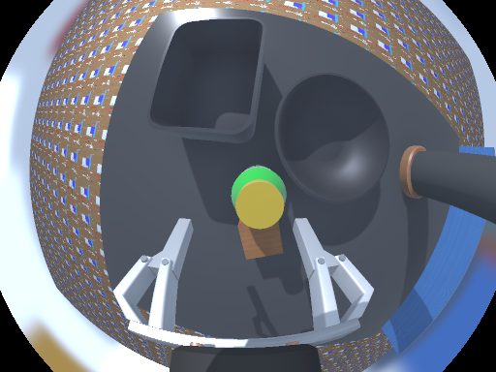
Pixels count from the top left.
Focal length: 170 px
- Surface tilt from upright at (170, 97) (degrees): 0
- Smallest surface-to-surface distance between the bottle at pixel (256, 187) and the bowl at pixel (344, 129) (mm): 9
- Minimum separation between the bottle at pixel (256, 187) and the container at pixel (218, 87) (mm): 30
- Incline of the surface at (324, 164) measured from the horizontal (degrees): 6
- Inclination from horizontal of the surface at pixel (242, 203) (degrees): 0
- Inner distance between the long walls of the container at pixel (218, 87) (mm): 94
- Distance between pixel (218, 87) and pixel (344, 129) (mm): 172
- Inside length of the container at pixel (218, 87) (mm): 125
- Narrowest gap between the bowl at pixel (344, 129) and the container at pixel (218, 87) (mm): 19
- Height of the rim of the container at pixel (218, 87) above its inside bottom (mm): 69
